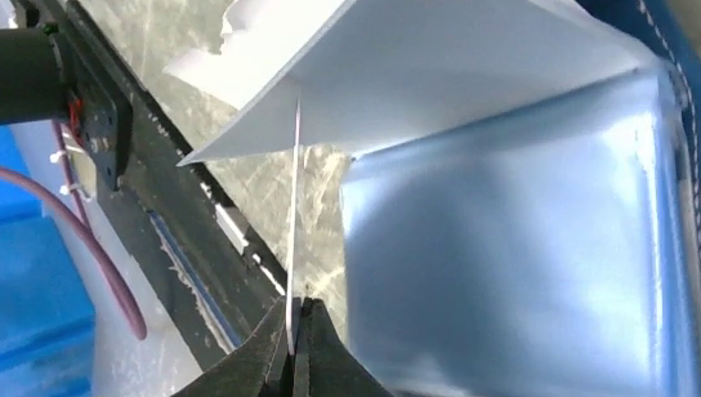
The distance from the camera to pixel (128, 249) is 0.390 m.
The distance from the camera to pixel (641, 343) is 0.110 m.
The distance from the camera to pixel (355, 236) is 0.178 m.
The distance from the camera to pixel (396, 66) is 0.116 m.
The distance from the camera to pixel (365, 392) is 0.082 m.
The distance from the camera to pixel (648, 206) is 0.108 m.
